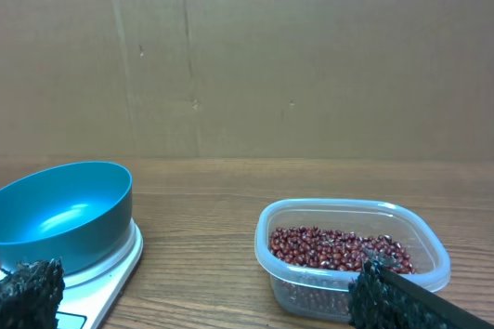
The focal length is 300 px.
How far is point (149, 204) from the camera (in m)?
0.50
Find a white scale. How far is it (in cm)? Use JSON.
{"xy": [94, 283], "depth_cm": 31.4}
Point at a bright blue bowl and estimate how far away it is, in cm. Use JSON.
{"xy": [57, 217], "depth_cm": 39.4}
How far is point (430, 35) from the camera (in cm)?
48.4
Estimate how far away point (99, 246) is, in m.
0.30
